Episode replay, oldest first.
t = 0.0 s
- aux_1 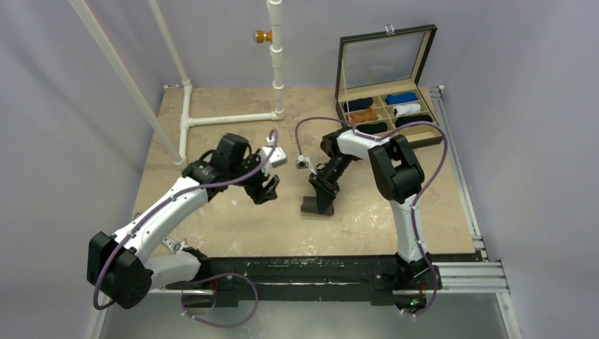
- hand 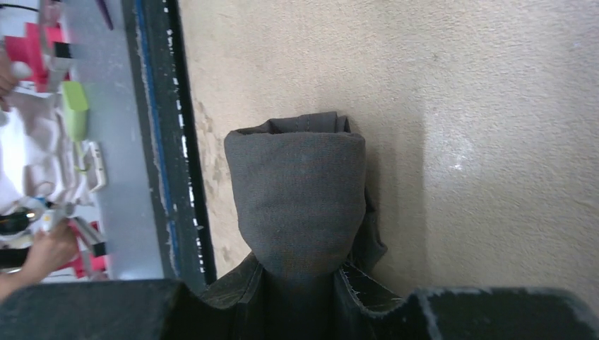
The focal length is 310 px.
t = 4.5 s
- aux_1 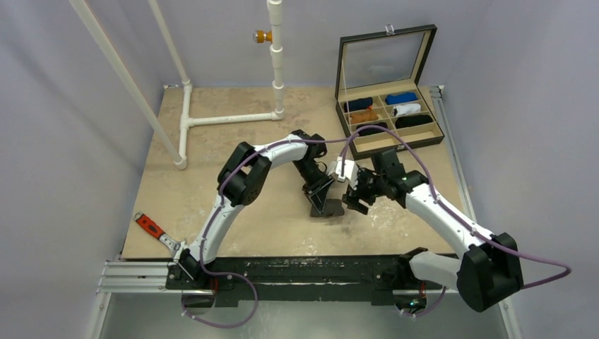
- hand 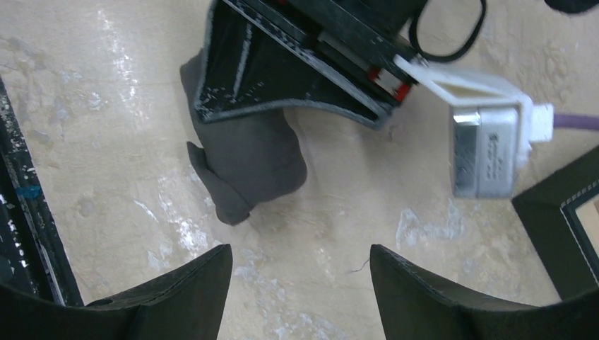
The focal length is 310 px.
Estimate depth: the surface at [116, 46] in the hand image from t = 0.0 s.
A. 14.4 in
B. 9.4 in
A

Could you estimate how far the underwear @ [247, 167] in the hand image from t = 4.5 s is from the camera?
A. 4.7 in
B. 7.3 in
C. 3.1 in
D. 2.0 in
B

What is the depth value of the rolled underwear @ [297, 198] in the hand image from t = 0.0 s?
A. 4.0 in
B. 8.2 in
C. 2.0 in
A

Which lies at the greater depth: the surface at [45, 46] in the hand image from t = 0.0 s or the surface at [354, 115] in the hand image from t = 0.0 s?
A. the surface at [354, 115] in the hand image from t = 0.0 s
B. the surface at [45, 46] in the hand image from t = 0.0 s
B

